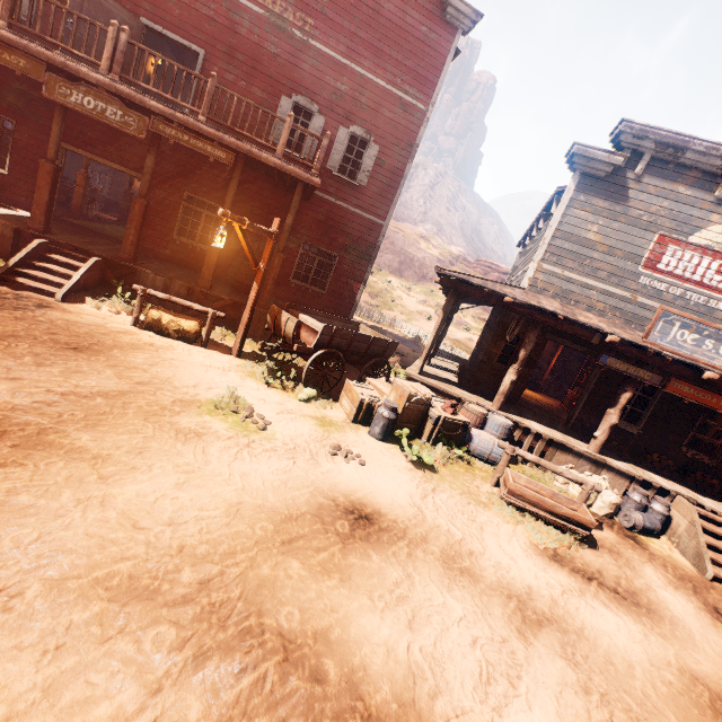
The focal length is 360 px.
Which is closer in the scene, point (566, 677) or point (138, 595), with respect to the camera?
point (138, 595)

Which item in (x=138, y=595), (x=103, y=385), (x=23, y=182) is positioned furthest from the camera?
(x=23, y=182)

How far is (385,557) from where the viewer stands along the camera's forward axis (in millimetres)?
4152

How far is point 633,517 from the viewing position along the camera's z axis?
7723 mm

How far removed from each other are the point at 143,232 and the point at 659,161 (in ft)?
49.4

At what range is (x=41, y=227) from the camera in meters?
8.92

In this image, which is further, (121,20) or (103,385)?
(121,20)

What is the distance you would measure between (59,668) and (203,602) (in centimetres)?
90

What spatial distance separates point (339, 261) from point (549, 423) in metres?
8.86

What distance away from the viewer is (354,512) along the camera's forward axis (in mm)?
4742

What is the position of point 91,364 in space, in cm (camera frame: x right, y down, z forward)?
(-433, 6, 581)

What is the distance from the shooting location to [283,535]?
389cm

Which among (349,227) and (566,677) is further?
(349,227)

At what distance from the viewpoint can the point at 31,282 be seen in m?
7.85

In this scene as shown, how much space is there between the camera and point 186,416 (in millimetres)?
5406

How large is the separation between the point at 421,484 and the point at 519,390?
234 inches

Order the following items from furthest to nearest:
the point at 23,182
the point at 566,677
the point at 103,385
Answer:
1. the point at 23,182
2. the point at 103,385
3. the point at 566,677

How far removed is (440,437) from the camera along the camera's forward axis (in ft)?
25.2

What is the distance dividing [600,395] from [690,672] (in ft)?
23.6

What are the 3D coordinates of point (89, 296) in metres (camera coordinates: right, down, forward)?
(-6.51, -1.56, 8.66)

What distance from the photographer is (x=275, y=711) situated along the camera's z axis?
2400 mm

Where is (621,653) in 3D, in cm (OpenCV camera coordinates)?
(297, 334, 412)

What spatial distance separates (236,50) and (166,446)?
40.6ft
